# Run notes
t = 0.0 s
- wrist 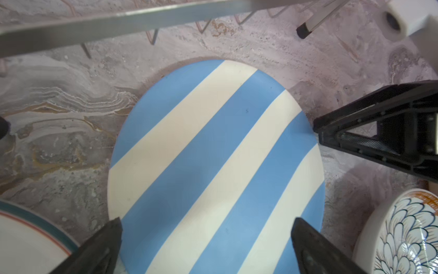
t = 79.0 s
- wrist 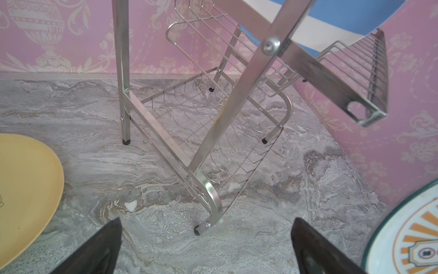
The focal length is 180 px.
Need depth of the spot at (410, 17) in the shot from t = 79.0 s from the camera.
54 centimetres
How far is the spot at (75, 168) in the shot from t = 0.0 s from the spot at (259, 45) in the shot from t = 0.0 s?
21 centimetres
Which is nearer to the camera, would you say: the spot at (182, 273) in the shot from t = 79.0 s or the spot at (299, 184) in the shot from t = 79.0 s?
the spot at (182, 273) in the shot from t = 79.0 s
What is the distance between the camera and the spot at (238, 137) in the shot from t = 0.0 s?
17 centimetres
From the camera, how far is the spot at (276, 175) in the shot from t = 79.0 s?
50 centimetres
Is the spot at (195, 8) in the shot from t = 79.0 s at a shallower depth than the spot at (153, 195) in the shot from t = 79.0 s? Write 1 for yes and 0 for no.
0
